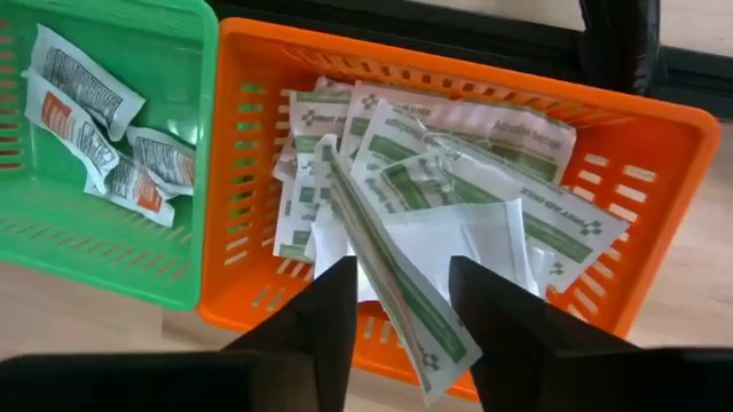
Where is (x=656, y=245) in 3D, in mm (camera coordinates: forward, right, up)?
(110, 85, -12)

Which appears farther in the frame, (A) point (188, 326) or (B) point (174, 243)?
(A) point (188, 326)

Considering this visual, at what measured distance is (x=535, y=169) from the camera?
0.13 meters

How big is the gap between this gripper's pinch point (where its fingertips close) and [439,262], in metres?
0.02

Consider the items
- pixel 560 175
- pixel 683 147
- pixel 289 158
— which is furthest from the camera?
pixel 289 158

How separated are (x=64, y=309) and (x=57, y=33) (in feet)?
0.55

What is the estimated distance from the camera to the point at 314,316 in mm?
68

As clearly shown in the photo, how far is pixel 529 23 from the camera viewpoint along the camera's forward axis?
0.437 ft

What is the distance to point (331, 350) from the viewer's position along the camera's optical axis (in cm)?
6.8

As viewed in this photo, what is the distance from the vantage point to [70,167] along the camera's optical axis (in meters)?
0.20

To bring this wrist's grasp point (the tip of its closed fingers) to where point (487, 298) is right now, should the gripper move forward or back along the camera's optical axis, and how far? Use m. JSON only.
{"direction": "back", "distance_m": 0.032}

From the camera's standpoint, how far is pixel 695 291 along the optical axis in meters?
0.17

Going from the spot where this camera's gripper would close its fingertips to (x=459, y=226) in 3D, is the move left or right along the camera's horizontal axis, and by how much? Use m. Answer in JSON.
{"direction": "right", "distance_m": 0.018}

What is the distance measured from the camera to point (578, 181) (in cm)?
14.2

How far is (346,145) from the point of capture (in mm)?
142

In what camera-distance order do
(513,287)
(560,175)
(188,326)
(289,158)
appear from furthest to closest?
(188,326) > (289,158) > (560,175) > (513,287)

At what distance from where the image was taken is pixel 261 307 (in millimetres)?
154

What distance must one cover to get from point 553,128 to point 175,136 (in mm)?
171

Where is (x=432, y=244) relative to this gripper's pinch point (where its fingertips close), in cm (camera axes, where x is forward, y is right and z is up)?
(1.5, 0.9, 0.6)

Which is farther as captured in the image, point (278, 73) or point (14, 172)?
point (14, 172)

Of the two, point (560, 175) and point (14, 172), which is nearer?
point (560, 175)

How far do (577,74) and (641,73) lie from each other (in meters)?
0.02

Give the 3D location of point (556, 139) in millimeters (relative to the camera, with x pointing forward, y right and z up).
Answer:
(125, 62, 23)

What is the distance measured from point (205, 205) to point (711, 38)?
0.20 meters

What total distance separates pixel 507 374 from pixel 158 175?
0.18 meters

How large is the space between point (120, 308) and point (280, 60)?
7.54 inches

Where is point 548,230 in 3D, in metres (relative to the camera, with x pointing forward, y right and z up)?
(0.122, 0.058, -0.008)
